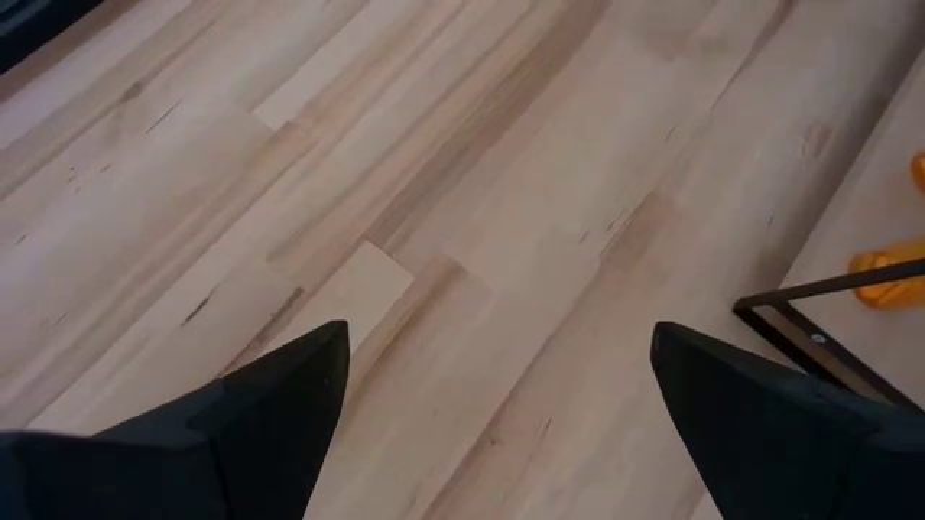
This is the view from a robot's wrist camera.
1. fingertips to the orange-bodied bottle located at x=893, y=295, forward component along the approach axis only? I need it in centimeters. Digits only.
17
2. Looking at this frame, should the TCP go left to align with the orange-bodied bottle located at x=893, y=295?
no
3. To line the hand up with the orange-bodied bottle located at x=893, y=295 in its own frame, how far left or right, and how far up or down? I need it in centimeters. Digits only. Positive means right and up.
(26, -6)
